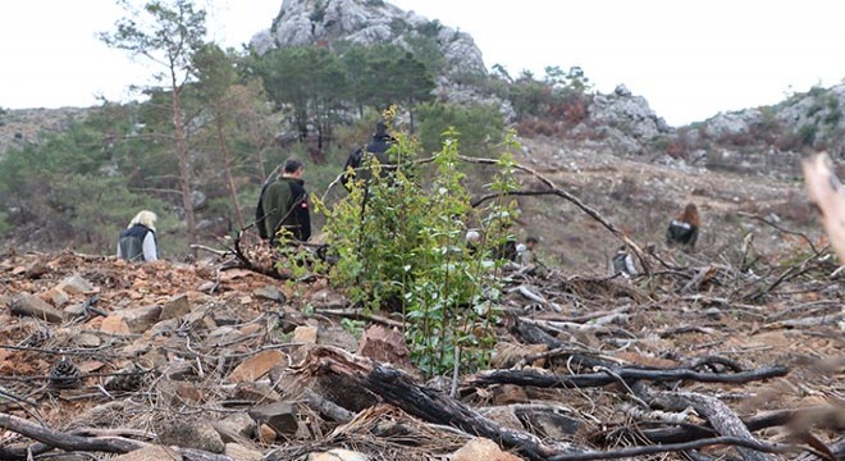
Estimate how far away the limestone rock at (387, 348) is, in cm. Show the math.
Opposite edges: (359, 343), (410, 358)
Actual size ≈ 20.4 cm
Size in pixels = √((410 − 359)² + (358 − 343)²) = 53 px
Focal length ≈ 620 px
Distance from the camera = focal length × actual size ÷ size in pixels = 620 × 20.4 ÷ 53 = 238.6 cm
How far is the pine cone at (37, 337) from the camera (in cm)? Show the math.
Opposite edges: (25, 346), (49, 329)
Actual size ≈ 11.9 cm
Size in pixels = √((49 − 25)² + (346 − 329)²) = 29 px
Distance from the camera = focal length × actual size ÷ size in pixels = 620 × 11.9 ÷ 29 = 254.4 cm
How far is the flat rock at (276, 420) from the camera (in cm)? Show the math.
Opposite edges: (248, 413), (296, 413)
Actual size ≈ 13.1 cm
Size in pixels = 296 − 248 = 48 px
Distance from the camera = focal length × actual size ÷ size in pixels = 620 × 13.1 ÷ 48 = 169.2 cm
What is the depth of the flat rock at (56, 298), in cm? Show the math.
Opposite edges: (43, 292), (65, 304)
Actual size ≈ 13.6 cm
Size in pixels = √((65 − 43)² + (304 − 292)²) = 25 px
Distance from the camera = focal length × actual size ÷ size in pixels = 620 × 13.6 ÷ 25 = 337.3 cm
